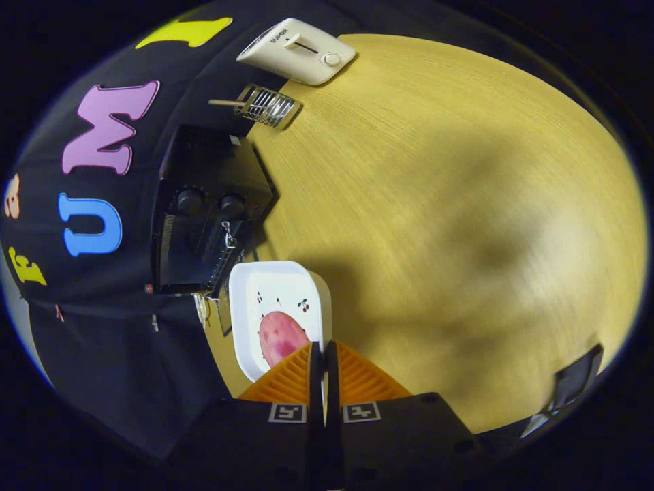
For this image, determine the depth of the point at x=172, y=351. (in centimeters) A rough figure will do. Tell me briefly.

66 centimetres or so.

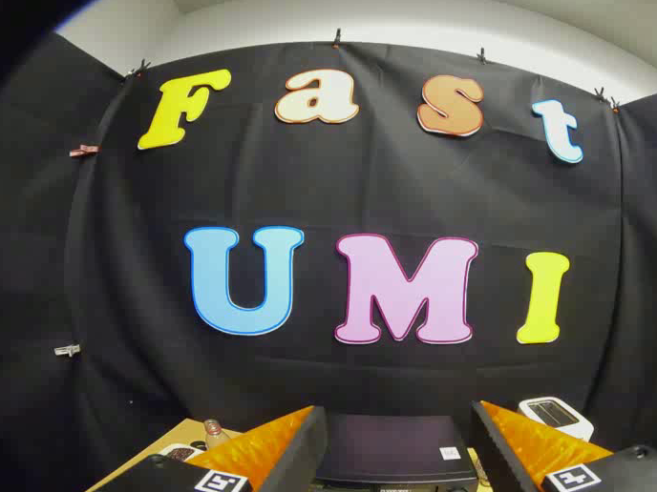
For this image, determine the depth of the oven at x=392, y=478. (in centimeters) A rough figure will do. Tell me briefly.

32 centimetres or so.

